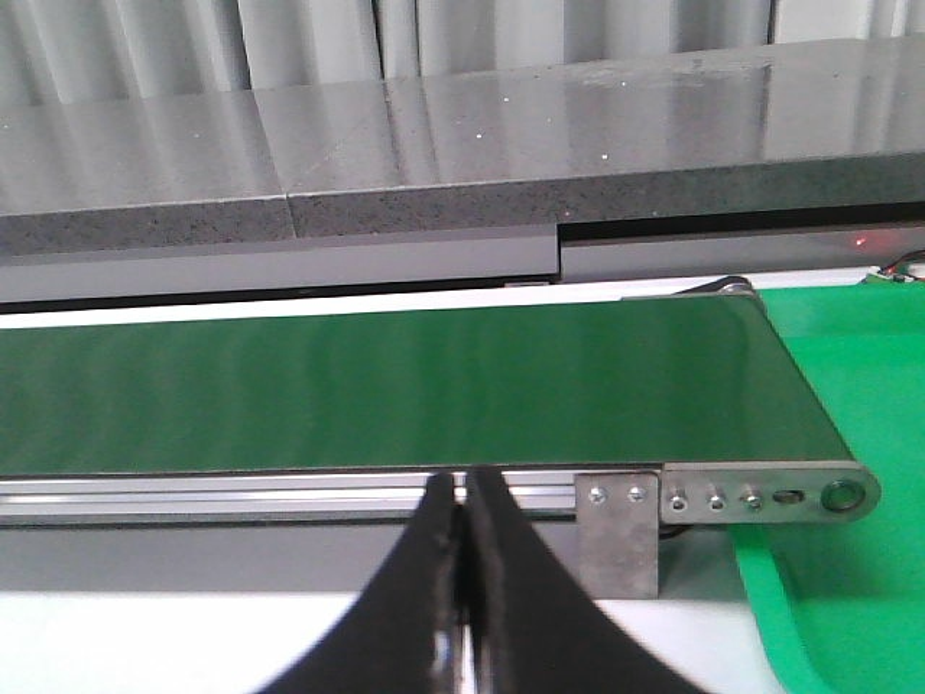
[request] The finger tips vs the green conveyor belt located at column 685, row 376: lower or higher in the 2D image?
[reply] Lower
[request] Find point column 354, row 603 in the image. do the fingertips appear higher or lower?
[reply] Higher
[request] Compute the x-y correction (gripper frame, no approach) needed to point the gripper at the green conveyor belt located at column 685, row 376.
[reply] Right 10.8 centimetres, down 7.0 centimetres
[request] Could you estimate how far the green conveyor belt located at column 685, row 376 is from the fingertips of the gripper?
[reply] 24.9 centimetres
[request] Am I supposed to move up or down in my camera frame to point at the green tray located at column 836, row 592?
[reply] Down
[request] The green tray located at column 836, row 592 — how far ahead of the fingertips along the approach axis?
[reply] 14.4 centimetres
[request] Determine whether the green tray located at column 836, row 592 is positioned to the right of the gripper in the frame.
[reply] Yes
